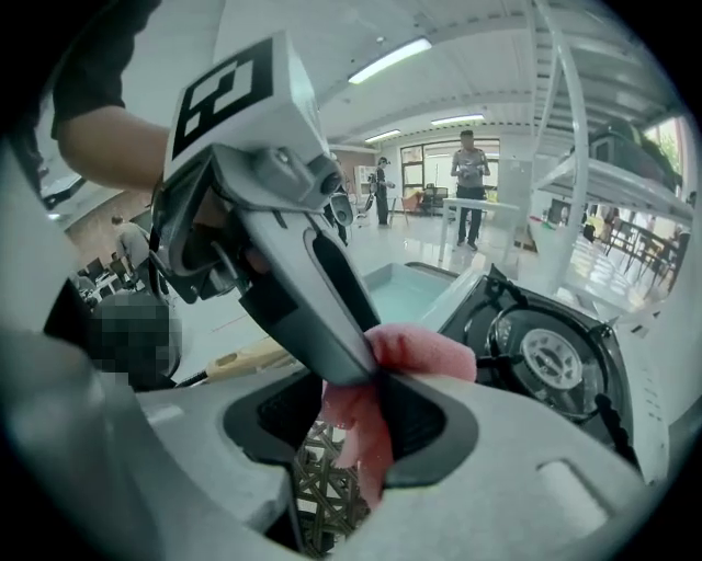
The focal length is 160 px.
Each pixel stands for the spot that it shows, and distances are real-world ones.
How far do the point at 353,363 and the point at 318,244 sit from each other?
84mm

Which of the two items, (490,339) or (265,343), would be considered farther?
(265,343)

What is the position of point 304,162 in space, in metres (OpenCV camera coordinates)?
(-0.034, -0.081, 0.096)

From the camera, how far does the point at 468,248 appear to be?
226.8cm

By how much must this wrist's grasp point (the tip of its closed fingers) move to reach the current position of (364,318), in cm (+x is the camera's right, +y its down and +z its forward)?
(1.5, -2.5, 1.9)

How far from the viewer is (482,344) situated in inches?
4.66

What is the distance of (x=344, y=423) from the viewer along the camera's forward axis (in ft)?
0.24

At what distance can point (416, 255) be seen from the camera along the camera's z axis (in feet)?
7.36

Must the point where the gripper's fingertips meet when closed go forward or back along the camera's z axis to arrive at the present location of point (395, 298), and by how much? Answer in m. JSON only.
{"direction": "forward", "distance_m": 0.217}

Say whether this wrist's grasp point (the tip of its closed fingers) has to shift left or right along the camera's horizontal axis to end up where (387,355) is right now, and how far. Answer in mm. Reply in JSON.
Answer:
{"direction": "right", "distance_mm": 24}

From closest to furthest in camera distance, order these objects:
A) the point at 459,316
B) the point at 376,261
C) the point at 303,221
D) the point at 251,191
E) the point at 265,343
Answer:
the point at 251,191 < the point at 303,221 < the point at 459,316 < the point at 265,343 < the point at 376,261

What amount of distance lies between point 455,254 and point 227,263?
2578 millimetres

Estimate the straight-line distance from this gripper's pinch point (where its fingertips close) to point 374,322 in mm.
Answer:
37

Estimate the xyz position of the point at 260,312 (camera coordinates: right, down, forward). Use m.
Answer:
(-0.044, 0.014, 0.071)

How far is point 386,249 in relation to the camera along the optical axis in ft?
8.48

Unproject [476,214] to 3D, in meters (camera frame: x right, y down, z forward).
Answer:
(1.863, -1.031, 2.063)

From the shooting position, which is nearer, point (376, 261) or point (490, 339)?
point (490, 339)

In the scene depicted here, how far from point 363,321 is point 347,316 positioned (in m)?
0.03

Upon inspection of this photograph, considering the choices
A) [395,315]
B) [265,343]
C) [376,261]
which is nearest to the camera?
[265,343]

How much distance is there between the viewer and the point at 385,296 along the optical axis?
0.34m

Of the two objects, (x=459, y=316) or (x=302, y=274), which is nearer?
(x=302, y=274)

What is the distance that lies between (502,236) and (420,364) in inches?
154.15

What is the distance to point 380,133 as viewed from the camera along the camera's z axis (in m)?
3.75

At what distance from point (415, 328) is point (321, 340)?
0.154 ft

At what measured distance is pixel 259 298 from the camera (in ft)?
0.23

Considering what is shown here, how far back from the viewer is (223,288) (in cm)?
10.6

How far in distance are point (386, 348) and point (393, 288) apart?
0.29 meters
